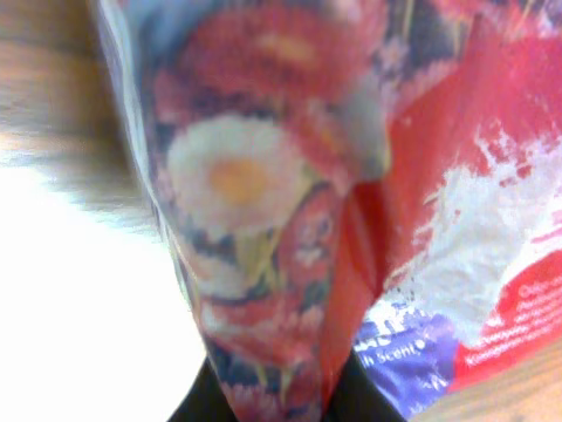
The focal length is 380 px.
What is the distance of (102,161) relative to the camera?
10.2 centimetres

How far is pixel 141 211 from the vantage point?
112mm

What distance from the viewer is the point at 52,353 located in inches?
4.65

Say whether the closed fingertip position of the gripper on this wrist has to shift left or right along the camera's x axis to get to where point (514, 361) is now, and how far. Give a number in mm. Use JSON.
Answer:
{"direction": "right", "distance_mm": 134}

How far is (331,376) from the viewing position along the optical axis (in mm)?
66

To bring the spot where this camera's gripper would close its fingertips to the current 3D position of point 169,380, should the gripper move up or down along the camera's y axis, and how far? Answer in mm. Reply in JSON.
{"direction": "down", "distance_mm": 28}

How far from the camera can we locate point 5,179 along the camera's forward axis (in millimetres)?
95

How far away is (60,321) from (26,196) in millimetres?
42

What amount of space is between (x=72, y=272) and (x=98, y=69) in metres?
0.059

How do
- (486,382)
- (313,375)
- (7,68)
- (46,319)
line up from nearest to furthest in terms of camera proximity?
1. (313,375)
2. (7,68)
3. (46,319)
4. (486,382)

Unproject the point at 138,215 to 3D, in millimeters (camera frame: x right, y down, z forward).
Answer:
(-43, 1, 112)

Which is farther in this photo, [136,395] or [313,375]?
[136,395]

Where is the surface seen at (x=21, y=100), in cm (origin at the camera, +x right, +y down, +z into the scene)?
(-6.4, -2.7, 9.0)

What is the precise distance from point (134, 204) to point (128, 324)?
4.2 centimetres

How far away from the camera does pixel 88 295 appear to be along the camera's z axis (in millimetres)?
115

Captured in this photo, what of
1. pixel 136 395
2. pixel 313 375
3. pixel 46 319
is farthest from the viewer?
pixel 136 395

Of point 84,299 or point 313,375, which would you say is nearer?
point 313,375

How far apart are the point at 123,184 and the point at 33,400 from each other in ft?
0.264

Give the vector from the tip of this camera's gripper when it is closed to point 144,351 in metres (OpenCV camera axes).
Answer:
(-0.044, 0.014, 0.035)

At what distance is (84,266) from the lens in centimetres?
11.2

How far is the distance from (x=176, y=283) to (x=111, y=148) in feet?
0.159

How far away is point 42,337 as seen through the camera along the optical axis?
115mm

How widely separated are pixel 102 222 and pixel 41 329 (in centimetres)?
4.0

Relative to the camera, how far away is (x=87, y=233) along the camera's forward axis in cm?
10.8

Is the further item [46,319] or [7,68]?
[46,319]

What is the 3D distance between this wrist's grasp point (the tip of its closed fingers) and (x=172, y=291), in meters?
0.046

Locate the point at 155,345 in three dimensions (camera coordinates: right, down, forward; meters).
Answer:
(-0.044, 0.047, 0.131)
